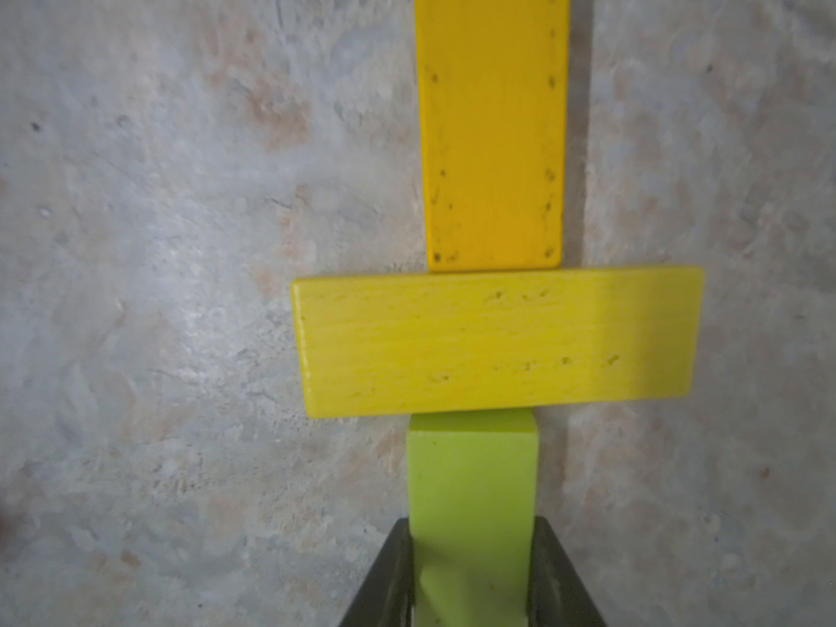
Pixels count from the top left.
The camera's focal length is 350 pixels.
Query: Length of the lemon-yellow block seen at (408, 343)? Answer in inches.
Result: 4
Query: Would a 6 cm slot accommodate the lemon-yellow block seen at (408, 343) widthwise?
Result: yes
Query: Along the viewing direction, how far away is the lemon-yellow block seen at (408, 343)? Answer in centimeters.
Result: 8
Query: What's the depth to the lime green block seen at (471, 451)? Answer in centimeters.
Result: 8
